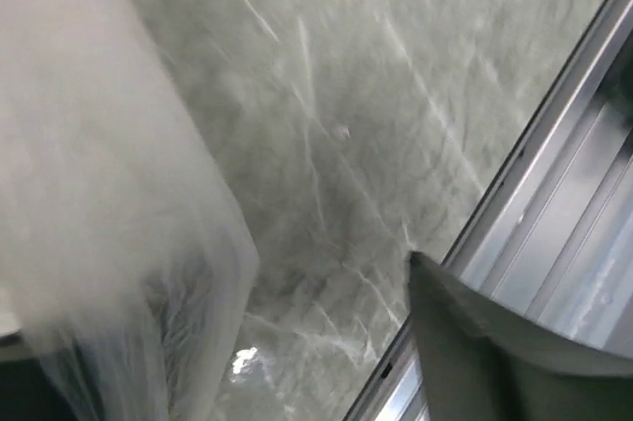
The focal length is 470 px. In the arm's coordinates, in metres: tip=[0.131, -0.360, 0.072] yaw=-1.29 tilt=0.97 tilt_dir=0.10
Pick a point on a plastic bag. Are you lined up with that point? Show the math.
Plastic bag: pixel (83, 182)
Spot straight below the gripper: (281, 252)
Gap right in the image ≈ -0.079 m
Gap up in the image ≈ 0.027 m
Image right, in the arm's axes = (cos(yaw), sin(yaw)) = (cos(-1.29), sin(-1.29)) = (0.277, -0.961)
Image up, in the arm's axes = (-sin(yaw), cos(yaw)) = (0.961, 0.277)
Move = gap right × image right + gap up × image up = -0.079 × (0.277, -0.961) + 0.027 × (0.961, 0.277) = (0.004, 0.083) m
Goal = tip + move = (0.131, -0.360) + (0.004, 0.083) = (0.135, -0.277) m
Distance to move = √(0.004² + 0.083²) = 0.083 m
Lined up (within 0.02 m)? 0.083 ≥ 0.02, so no
